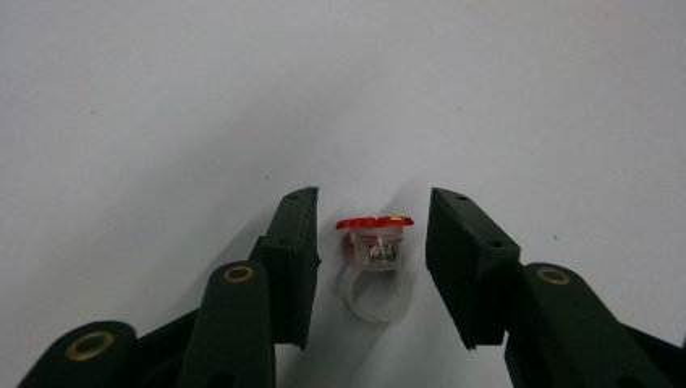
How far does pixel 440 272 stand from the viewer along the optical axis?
9.1 centimetres

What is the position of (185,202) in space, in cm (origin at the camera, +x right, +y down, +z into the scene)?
(-5.6, 0.3, 12.4)

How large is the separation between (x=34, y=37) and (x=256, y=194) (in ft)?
0.366

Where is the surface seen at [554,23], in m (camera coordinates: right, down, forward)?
(0.102, -0.083, 0.168)

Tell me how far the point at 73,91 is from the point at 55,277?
0.231 feet

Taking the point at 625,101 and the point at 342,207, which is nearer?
the point at 342,207

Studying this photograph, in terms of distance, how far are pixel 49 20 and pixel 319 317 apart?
0.527ft

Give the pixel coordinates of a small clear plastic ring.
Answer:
(372,259)

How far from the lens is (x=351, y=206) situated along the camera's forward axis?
12.9 cm

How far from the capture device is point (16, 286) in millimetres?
110

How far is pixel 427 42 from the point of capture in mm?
157

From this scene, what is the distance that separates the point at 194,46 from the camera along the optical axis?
0.476ft

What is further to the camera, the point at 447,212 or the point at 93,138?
the point at 93,138

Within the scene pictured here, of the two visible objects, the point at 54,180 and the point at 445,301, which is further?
the point at 54,180

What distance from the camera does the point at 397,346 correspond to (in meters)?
0.114

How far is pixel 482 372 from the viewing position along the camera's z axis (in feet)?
0.374

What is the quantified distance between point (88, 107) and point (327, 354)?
0.126 metres

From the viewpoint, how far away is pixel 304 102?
141 millimetres
